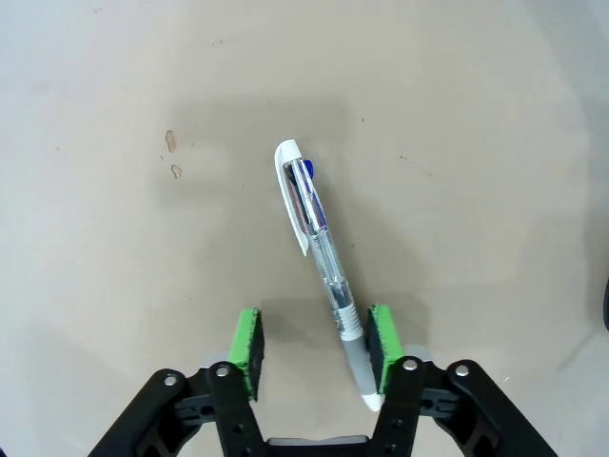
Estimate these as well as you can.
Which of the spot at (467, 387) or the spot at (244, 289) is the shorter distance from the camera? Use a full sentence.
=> Of the spot at (467, 387) and the spot at (244, 289), the lower depth value goes to the spot at (467, 387).
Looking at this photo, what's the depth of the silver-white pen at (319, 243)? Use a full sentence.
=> The range from the camera to the silver-white pen at (319, 243) is 15 cm.
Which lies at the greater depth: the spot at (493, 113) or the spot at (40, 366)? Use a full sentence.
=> For the spot at (493, 113) versus the spot at (40, 366), the deeper object is the spot at (40, 366).
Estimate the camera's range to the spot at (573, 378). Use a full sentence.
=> The distance between the lens and the spot at (573, 378) is 17 cm.
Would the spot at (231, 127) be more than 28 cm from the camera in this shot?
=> No.
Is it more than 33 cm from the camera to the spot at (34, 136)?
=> No.
